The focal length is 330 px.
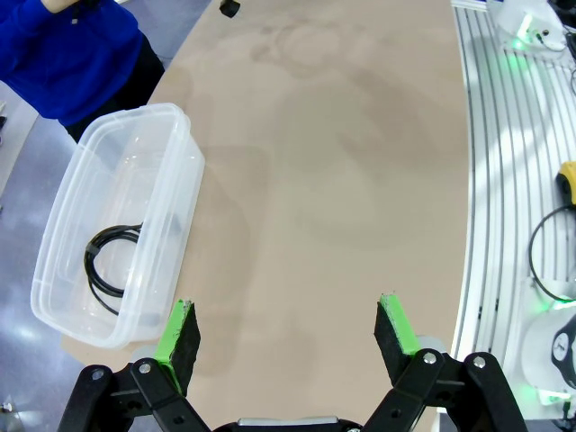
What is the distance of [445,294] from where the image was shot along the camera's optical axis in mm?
352

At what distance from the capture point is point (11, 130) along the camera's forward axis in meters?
2.365

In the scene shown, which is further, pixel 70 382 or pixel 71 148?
pixel 71 148

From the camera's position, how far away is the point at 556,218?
0.464m

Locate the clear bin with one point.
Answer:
[175, 166]

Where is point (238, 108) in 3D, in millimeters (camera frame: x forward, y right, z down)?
(531, -82, -194)

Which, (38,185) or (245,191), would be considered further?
(38,185)

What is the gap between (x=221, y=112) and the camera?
0.538 meters

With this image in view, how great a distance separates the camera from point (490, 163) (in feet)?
1.761

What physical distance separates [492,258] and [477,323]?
0.115 meters

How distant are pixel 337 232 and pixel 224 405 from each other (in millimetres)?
268

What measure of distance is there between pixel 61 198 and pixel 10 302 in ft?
7.566

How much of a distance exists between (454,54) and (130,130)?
1.864 feet

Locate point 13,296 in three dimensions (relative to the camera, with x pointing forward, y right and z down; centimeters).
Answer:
(178.2, -205.0, 56.1)

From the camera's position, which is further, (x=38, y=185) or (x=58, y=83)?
(x=38, y=185)

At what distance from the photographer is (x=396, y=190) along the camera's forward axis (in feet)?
1.355

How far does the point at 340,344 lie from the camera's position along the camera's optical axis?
0.363 meters

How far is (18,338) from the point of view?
5.370 ft
